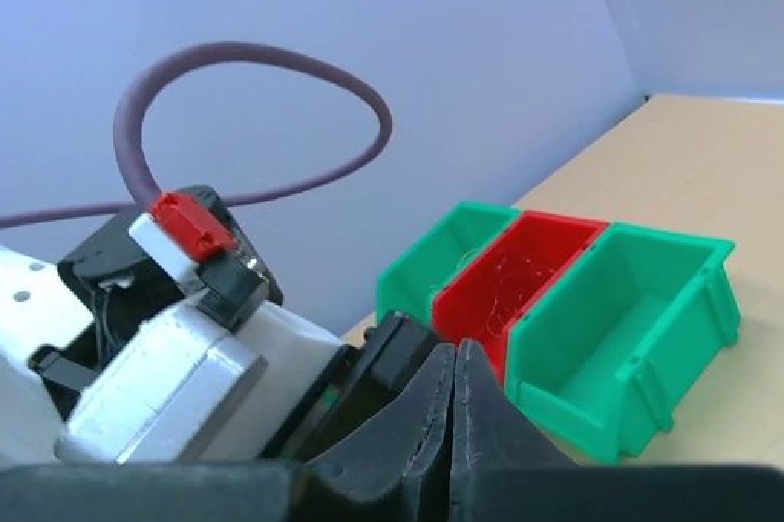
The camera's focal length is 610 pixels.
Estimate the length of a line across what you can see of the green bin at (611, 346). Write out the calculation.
Physical size ≈ 12.9 cm
Edge pixels: (562, 278), (694, 379)
Size in pixels = √((694 − 562)² + (379 − 278)²) = 166 px
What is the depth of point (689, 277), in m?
0.489
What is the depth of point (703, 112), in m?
0.776
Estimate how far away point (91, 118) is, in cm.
64.1
